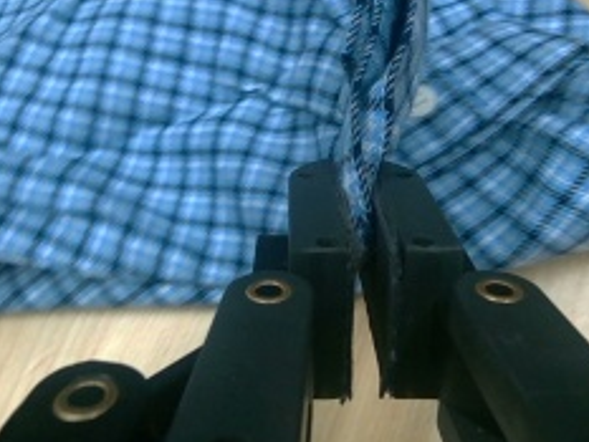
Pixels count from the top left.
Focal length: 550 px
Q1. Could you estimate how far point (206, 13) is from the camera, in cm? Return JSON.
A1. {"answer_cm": 19.2}

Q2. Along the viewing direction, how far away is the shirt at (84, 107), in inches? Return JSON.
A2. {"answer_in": 7.5}

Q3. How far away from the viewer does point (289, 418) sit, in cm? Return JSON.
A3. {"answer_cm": 5.5}

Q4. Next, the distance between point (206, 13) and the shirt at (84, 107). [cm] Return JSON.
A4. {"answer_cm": 5.3}

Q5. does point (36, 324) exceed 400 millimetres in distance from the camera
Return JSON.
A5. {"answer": false}

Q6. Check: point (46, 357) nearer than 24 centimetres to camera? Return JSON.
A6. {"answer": true}

